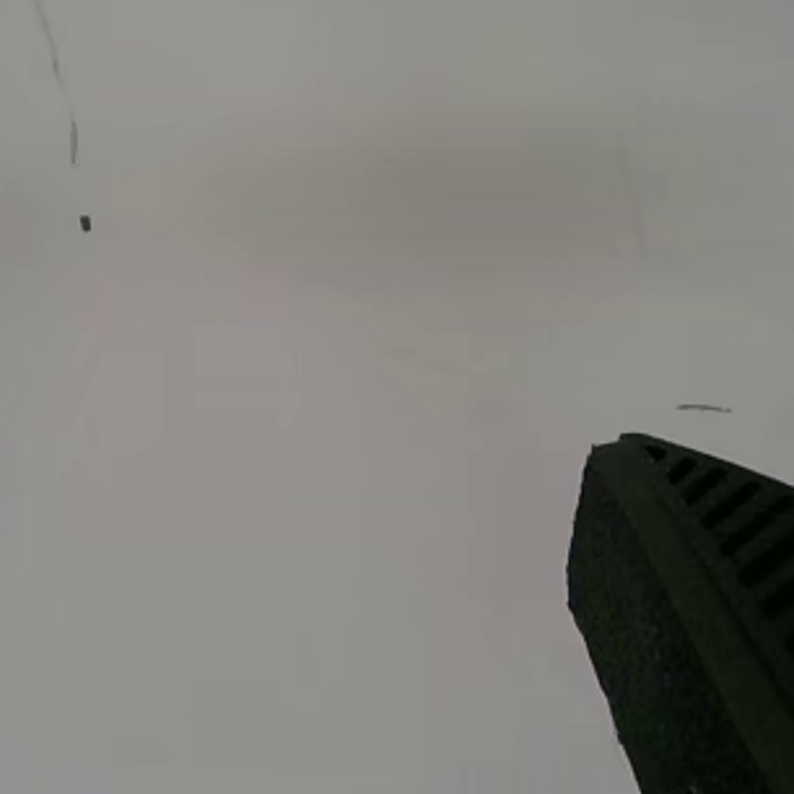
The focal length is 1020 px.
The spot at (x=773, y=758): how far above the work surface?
11.6 inches
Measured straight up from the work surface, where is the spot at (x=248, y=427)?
0.0 inches
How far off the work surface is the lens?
14.4 inches
